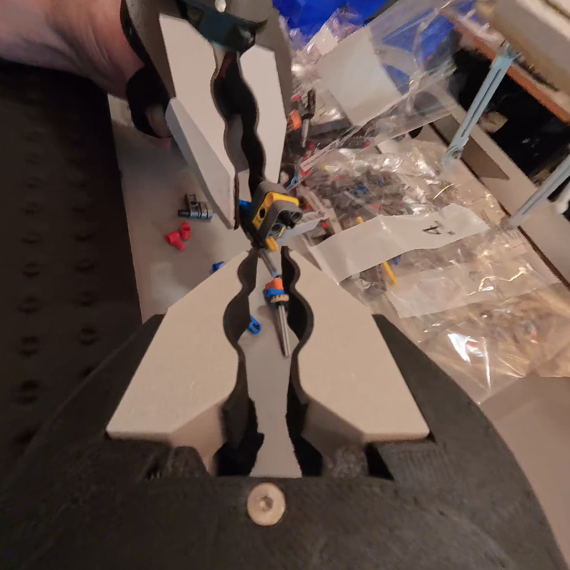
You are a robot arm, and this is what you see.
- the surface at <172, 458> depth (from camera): 2.3 inches
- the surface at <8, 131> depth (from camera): 7.9 inches
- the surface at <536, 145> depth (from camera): 70.4 inches
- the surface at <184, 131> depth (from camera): 5.9 inches
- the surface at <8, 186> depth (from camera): 7.1 inches
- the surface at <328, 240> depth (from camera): 10.9 inches
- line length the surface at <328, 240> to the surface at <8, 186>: 8.8 inches
